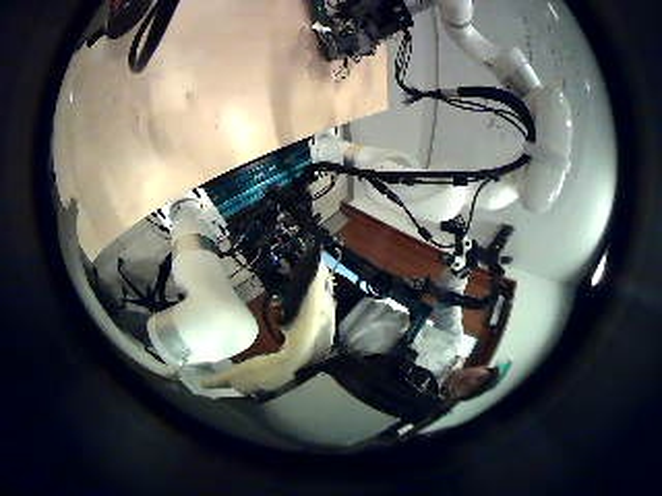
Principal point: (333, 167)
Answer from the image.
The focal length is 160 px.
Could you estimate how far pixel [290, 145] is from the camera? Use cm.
About 44.6 cm
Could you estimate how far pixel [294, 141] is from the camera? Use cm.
About 40.6 cm
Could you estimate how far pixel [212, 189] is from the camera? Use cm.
About 31.6 cm
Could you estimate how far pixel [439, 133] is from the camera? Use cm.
About 95.1 cm
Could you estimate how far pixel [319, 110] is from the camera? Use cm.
About 43.4 cm
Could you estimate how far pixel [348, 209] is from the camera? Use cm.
About 181.9 cm
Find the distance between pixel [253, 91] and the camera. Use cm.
About 29.1 cm
